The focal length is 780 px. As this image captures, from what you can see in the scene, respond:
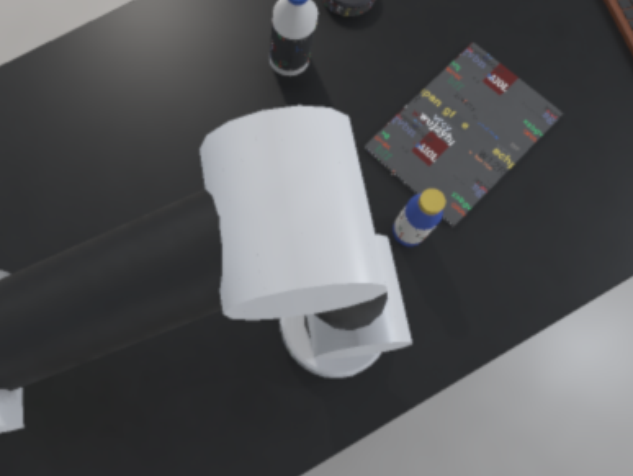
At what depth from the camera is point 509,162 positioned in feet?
3.771

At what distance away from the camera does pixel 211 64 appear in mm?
1155

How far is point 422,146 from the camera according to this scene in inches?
45.01

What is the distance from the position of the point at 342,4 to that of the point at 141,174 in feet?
1.307

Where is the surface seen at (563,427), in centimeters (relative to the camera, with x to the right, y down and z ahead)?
(50.8, 39.1, 180.2)

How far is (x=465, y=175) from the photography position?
113.8 cm

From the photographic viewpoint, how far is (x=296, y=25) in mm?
1028

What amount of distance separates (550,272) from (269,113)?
731mm

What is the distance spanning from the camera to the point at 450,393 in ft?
5.888

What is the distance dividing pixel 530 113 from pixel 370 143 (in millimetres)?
236

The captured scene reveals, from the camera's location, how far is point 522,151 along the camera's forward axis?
1156 mm

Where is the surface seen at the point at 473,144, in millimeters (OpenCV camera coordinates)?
(221, -135, 1151)

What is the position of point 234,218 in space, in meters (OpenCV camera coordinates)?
(-0.051, -0.012, 0.485)

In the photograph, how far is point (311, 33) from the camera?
106.3 cm

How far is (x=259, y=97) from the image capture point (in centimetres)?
114.8
